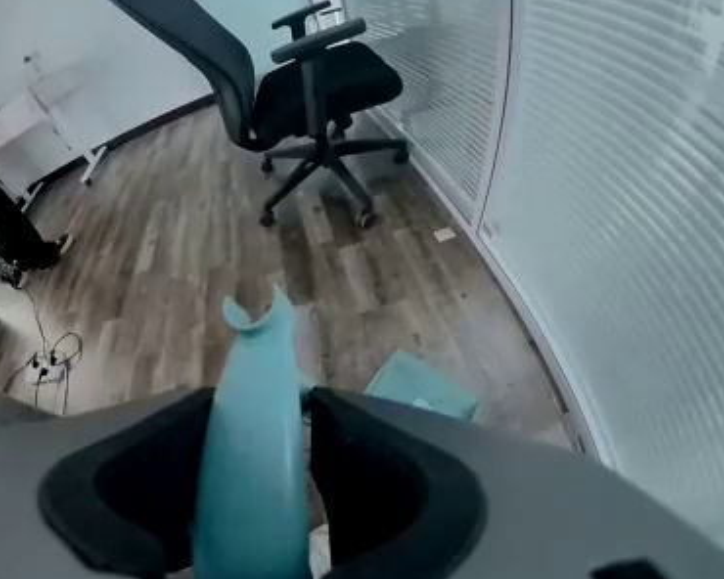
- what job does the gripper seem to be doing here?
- it seems to be holding a long teal object above the floor, though the exact task isn't clear.
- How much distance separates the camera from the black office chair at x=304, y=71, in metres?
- Estimated at 0.614 m.
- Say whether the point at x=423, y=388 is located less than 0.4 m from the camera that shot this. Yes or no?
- No.
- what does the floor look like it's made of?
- it looks like wood or wood-effect planks.
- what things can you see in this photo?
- there's an office chair, window blinds, a power strip with cables, part of a person's leg and shoe, a teal flat item on the floor, and a long teal object held in a gripper.
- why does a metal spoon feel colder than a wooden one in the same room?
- metal conducts heat away from your hand faster than wood does, so it feels colder even at the same temperature.
